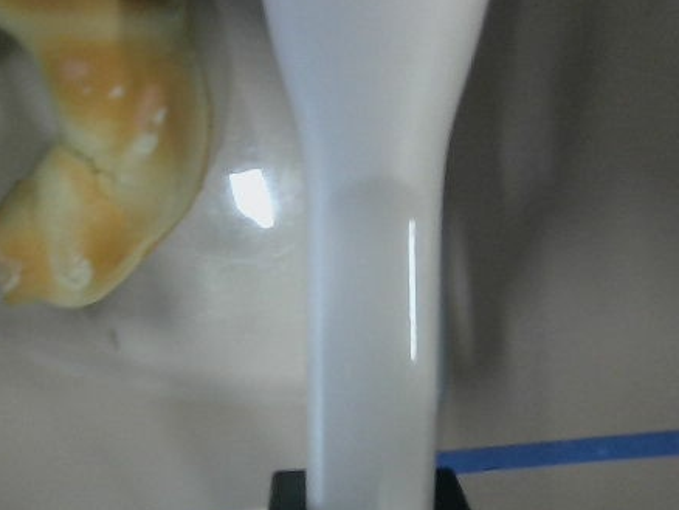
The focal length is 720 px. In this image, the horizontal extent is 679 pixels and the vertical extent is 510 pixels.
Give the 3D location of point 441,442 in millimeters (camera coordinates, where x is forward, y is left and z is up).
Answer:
(221, -31, -57)

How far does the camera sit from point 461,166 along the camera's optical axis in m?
0.177

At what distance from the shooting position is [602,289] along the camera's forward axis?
0.191 metres

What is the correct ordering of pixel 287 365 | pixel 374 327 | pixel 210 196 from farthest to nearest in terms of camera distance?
1. pixel 287 365
2. pixel 210 196
3. pixel 374 327

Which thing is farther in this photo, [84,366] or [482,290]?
[84,366]

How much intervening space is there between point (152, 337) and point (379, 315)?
10.6cm

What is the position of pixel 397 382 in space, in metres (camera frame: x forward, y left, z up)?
(0.127, -0.010, -0.022)

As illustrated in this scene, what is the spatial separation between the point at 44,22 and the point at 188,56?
31 mm

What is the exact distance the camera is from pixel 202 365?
0.212 metres

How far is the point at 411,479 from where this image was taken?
0.131m

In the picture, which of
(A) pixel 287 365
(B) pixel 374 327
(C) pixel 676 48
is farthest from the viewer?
(A) pixel 287 365

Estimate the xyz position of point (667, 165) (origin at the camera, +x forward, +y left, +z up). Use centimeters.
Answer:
(17.3, -7.8, 2.2)

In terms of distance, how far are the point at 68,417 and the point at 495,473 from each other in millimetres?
133

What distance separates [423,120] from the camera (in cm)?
11.8

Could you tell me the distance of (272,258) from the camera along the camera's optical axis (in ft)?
0.633

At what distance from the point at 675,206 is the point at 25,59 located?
16.3cm

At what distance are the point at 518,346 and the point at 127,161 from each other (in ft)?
0.383

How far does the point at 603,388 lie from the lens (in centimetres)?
20.6

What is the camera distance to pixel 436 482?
0.148m

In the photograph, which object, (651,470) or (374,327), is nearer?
(374,327)

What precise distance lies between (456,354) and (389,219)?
94 mm

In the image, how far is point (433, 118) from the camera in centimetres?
11.9

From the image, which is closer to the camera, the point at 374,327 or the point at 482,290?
the point at 374,327
